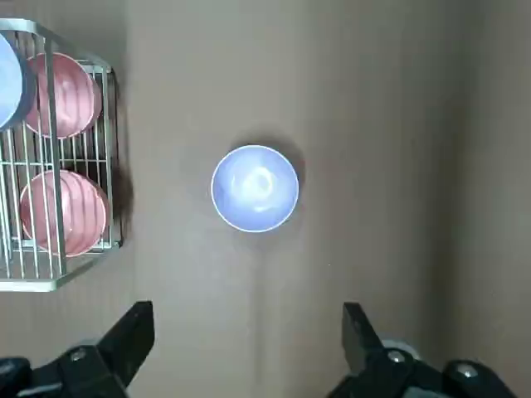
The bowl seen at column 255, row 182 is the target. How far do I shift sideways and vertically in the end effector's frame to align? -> Left 1.8 cm, then up 3.8 cm.
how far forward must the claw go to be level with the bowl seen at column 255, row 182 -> Approximately 38.7 cm.
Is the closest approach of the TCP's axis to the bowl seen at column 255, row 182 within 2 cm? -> Nope
